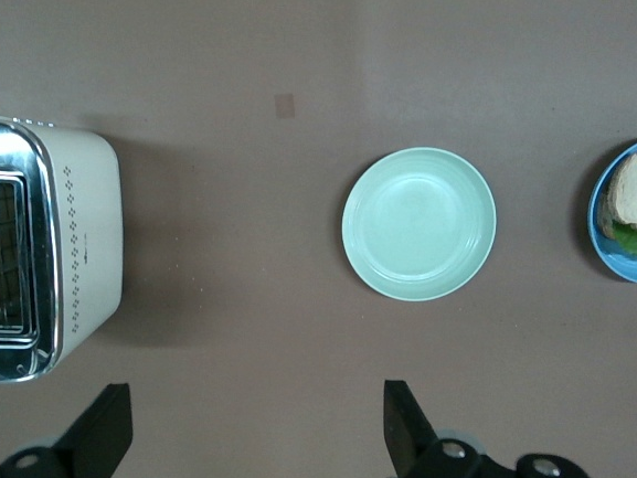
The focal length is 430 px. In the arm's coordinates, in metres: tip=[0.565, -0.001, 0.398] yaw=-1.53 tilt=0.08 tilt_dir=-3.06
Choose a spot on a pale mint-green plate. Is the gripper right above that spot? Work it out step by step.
Pale mint-green plate: at (420, 216)
Going straight down, the gripper lands at: (278, 225)
Error right in the picture ≈ 0.185 m
Error up in the picture ≈ 0.009 m
Picture right, in the arm's axes = (cos(yaw), sin(yaw)) = (cos(-1.53), sin(-1.53)) = (0.041, -0.999)
Picture up, in the arm's axes = (-sin(yaw), cos(yaw)) = (0.999, 0.041)
Move = error right · picture right + error up · picture up = 0.185 · (0.041, -0.999) + 0.009 · (0.999, 0.041) = (0.017, -0.184) m
Goal = tip + move = (0.565, -0.001) + (0.017, -0.184) = (0.582, -0.185) m
Distance to move = √(0.017² + (-0.184)²) = 0.185 m
Lined up (within 0.02 m)? 0.185 ≥ 0.02, so no
